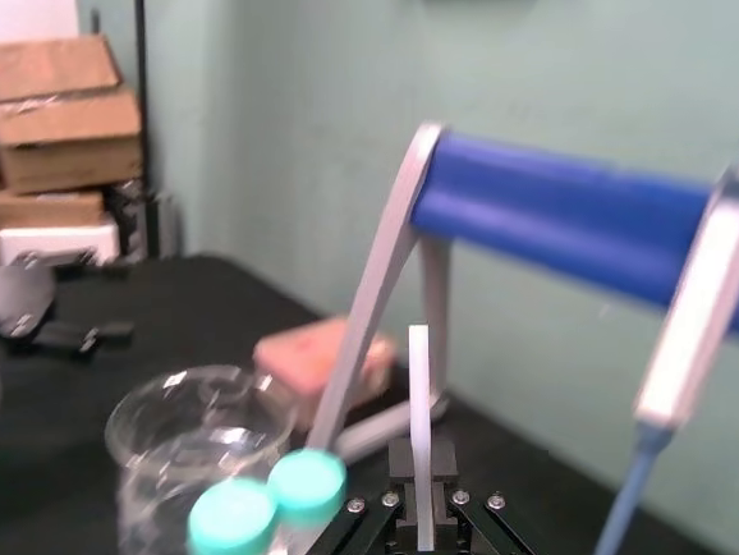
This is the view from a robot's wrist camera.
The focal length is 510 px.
So how far away from us is pixel [178, 370] in this picture?
Answer:
approximately 0.524 metres
what depth is pixel [31, 432] at
Answer:
approximately 0.418 metres
What depth does the camera see pixel [441, 523] at?
Answer:
approximately 0.143 metres
How far does pixel [225, 182] lie from the point of view of this shot?
Answer:
approximately 1.454 metres
Estimate the camera's range to pixel [567, 28].
Answer:
approximately 0.653 metres
Determine the distance from pixel [241, 402] to pixel [225, 182].
Answer:
approximately 1.237 metres
Distance of pixel [67, 0] from the lens?
Answer:
approximately 2.197 metres
